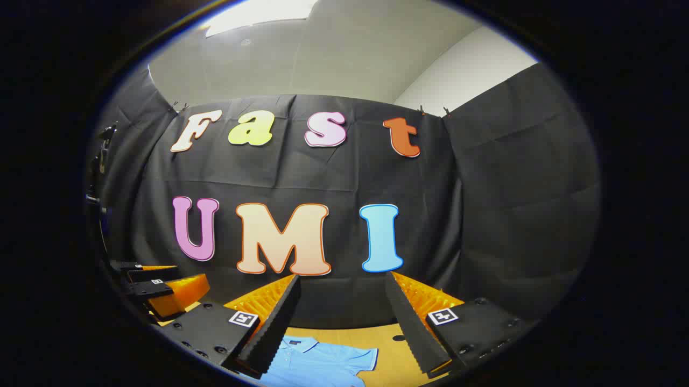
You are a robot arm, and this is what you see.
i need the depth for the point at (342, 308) 54.2 cm
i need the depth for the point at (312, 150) 75.4 cm
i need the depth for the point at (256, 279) 51.3 cm
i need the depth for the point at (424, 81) 177.9 cm
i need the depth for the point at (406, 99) 221.5 cm
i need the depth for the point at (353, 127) 86.0 cm
